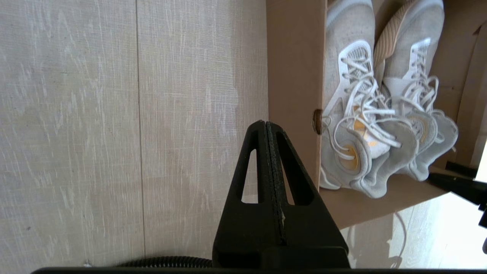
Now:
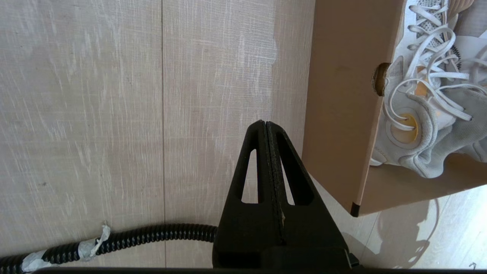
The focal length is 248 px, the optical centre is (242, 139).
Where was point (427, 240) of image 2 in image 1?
[399, 256]
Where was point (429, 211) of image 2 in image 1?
[395, 228]
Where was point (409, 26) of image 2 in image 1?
[343, 74]
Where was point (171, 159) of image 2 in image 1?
[149, 196]
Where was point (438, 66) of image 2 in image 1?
[370, 105]
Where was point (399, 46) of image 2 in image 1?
[338, 90]
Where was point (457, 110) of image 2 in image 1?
[389, 139]
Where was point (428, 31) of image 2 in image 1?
[358, 77]
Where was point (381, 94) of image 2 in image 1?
[319, 133]
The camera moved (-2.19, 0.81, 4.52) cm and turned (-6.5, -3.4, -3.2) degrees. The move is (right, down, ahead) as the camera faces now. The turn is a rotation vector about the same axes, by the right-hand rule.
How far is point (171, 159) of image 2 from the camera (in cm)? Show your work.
In image 1: (149, 196)
Lens distortion: small
Without the rotation = (149, 196) rotated by (6.5, 3.4, 3.2) degrees = (165, 162)
Disparity in x = 165 - 171 = -6 px, too small to triangulate
Depth: about 31.2 cm
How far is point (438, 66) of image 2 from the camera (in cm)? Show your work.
In image 1: (370, 105)
Lens distortion: small
Without the rotation = (370, 105) rotated by (6.5, 3.4, 3.2) degrees = (395, 82)
Disparity in x = 395 - 438 = -43 px
Pixels from centre = 395 - 242 = 153 px
Depth = (focal length * move right - pixels from centre * move ahead) / disparity = (248 * (-2.19) - 153 * 4.52) / (-43) = (-543.12 - 691.56) / (-43) = -1234.68 / (-43) = 28.7 cm
